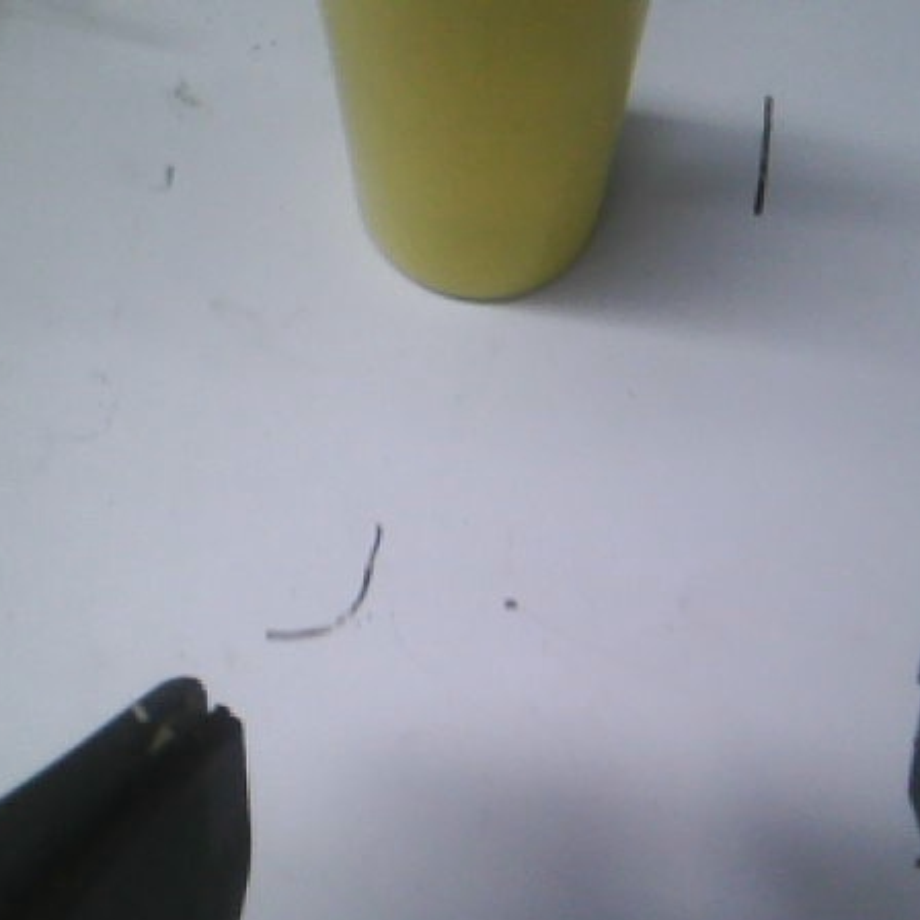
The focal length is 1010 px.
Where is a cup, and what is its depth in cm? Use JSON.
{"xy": [483, 107], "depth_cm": 18.6}
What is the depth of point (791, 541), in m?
0.250
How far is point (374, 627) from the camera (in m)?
0.235
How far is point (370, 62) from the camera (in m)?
0.183
